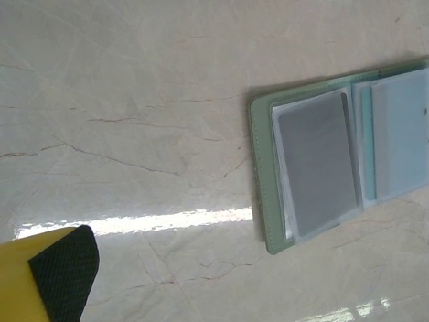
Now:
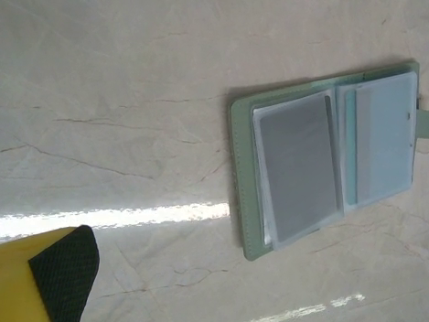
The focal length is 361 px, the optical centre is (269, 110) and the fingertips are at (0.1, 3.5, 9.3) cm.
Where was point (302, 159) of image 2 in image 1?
[320, 156]
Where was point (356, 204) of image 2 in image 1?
[375, 200]
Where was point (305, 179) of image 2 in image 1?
[323, 175]
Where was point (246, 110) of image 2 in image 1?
[265, 108]
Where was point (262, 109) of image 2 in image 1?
[281, 107]
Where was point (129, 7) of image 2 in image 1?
[154, 14]
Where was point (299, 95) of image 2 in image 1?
[315, 93]
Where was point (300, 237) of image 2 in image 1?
[321, 232]
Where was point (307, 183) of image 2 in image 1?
[326, 179]
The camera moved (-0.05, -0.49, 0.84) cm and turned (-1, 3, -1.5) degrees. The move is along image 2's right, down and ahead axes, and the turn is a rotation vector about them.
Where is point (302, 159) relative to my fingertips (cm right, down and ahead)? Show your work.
Match in image 1: (320, 156)
Lens distortion: small
Corrected for the turn = (320, 156) rotated by (1, -3, 1.5) degrees = (300, 150)
Parallax in y = 150 − 159 = -9 px, too small to triangulate
Estimated depth ≈ 22.6 cm
Right of the camera = (x − centre x) × depth ÷ focal length = (302 − 269) × 22.6 ÷ 361 = 2.1 cm
Down from the camera = (y − centre y) × depth ÷ focal length = (159 − 110) × 22.6 ÷ 361 = 3.1 cm
From the fingertips = (right, down, depth) − fingertips = (2.1, 3.1, 22.6) − (0.1, 3.5, 9.3) = (2.0, -0.4, 13.3) cm
Between the fingers? no
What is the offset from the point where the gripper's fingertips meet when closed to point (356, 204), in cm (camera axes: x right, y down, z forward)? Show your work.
Match in image 1: (375, 200)
Lens distortion: small
Corrected for the turn = (375, 200) rotated by (1, -3, 1.5) degrees = (352, 195)
Parallax in y = 195 − 204 = -9 px, too small to triangulate
Estimated depth ≈ 26.0 cm
Right of the camera = (x − centre x) × depth ÷ focal length = (356 − 269) × 26.0 ÷ 361 = 6.3 cm
Down from the camera = (y − centre y) × depth ÷ focal length = (204 − 110) × 26.0 ÷ 361 = 6.8 cm
From the fingertips = (right, down, depth) − fingertips = (6.3, 6.8, 26.0) − (0.1, 3.5, 9.3) = (6.2, 3.3, 16.7) cm
Between the fingers? no
